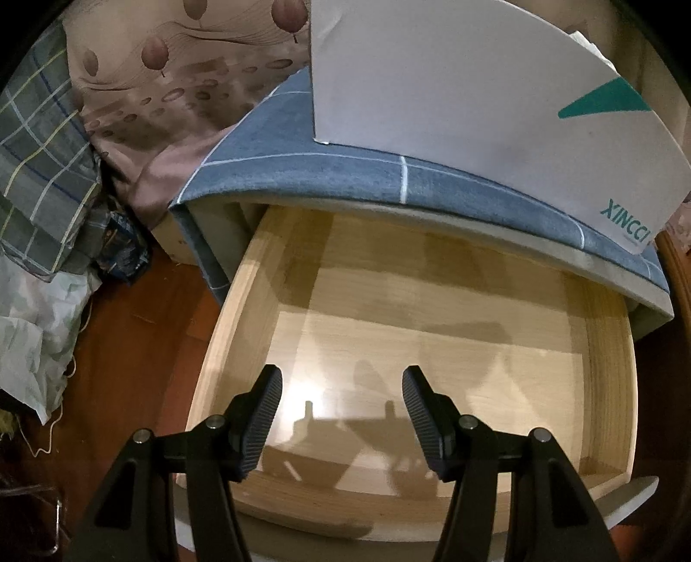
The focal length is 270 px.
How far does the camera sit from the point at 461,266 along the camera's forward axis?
266mm

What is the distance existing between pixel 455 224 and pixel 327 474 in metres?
0.197

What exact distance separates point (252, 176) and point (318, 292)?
142 mm

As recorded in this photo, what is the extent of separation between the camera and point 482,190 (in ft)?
0.391

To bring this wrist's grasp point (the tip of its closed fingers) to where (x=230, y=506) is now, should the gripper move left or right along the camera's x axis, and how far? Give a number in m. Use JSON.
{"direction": "left", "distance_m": 0.026}

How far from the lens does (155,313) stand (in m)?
0.572

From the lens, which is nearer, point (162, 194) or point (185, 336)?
point (162, 194)

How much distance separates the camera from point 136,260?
57.7 cm

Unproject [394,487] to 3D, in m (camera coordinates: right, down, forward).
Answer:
(0.043, 0.154, 0.171)

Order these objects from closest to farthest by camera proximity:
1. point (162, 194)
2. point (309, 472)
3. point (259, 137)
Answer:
point (259, 137)
point (309, 472)
point (162, 194)

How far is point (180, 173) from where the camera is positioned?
16.40 inches

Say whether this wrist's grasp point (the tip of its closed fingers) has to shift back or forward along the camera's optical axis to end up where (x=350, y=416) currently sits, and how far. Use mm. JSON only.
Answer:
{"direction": "forward", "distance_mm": 68}

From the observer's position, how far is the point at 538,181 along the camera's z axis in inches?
4.61

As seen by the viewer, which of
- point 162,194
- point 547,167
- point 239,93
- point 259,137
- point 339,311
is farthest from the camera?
point 162,194

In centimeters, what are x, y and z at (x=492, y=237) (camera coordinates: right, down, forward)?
(7.7, -3.0, 11.8)

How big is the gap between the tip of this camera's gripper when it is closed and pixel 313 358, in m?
0.094

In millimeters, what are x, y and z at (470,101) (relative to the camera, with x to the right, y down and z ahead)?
(65, -98, 95)

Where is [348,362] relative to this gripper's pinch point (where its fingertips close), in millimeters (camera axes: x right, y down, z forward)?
(6, 21, 89)

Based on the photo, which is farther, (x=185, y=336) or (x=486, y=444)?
(x=185, y=336)

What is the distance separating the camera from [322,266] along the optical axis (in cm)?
26.1

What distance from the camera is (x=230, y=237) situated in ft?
0.597

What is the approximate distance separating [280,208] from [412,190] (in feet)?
0.408

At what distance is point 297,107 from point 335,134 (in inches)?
2.89

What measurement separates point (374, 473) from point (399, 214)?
189 millimetres

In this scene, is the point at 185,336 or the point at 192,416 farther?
the point at 185,336

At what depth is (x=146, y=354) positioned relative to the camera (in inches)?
20.51

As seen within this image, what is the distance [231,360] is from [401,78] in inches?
7.43
